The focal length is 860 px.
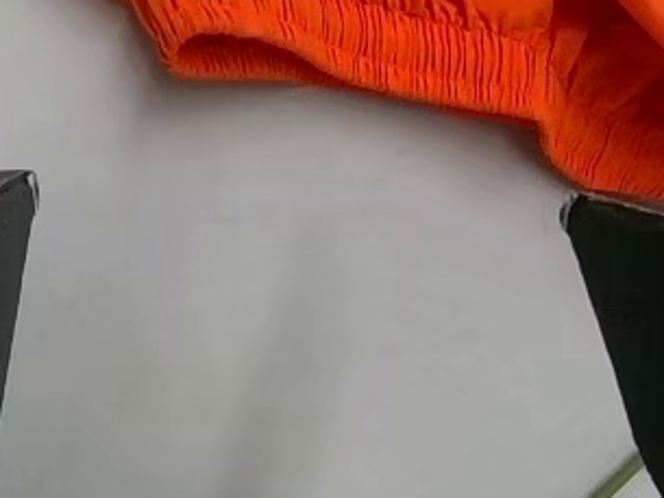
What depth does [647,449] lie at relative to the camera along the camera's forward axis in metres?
0.092

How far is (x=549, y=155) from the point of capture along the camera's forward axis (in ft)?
0.887

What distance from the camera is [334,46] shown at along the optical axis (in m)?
0.229

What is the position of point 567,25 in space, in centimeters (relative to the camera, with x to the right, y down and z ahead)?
(7.3, -7.0, 26.9)

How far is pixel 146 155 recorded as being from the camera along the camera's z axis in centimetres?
20.9

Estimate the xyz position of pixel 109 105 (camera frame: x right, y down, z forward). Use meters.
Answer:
(-0.055, -0.035, 0.207)

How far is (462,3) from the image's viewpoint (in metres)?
0.252

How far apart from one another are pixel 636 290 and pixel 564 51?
7.60 inches

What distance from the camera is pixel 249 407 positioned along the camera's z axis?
211 millimetres

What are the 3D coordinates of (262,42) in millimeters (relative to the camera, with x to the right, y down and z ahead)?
(-18, -54, 220)

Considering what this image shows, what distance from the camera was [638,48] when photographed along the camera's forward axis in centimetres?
27.1

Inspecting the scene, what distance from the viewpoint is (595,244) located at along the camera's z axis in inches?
3.95

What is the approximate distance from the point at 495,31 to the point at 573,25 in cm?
3.0

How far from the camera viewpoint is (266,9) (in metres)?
0.216
